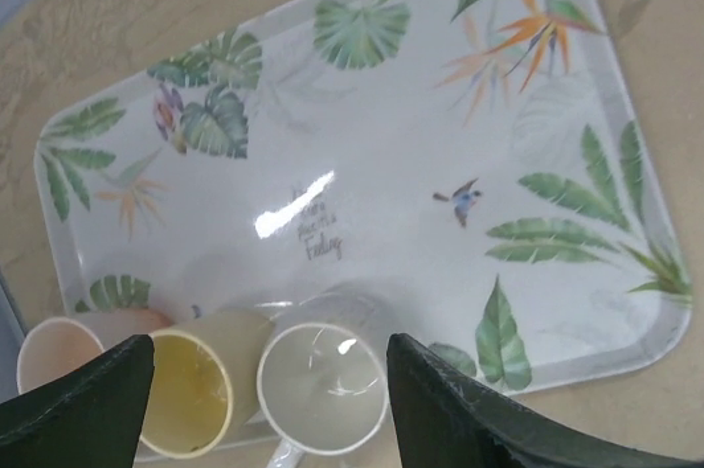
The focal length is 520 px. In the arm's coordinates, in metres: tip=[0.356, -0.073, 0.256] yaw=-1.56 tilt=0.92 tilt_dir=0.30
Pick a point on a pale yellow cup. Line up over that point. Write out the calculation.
Pale yellow cup: pixel (213, 390)
Going straight down, the gripper lands at: (396, 306)
Error right in the image ≈ -0.138 m
Error up in the image ≈ -0.068 m
Image right, in the arm's axes = (cos(yaw), sin(yaw)) = (cos(-1.56), sin(-1.56)) = (0.011, -1.000)
Image up, in the arm's axes = (-sin(yaw), cos(yaw)) = (1.000, 0.011)
Move = error right * image right + error up * image up = -0.138 * (0.011, -1.000) + (-0.068) * (1.000, 0.011) = (-0.070, 0.137) m
Goal = tip + move = (0.356, -0.073) + (-0.070, 0.137) = (0.286, 0.064) m
Distance to move = sqrt((-0.070)^2 + 0.137^2) = 0.154 m
Lined up already (within 0.02 m)? 0.154 >= 0.02, so no
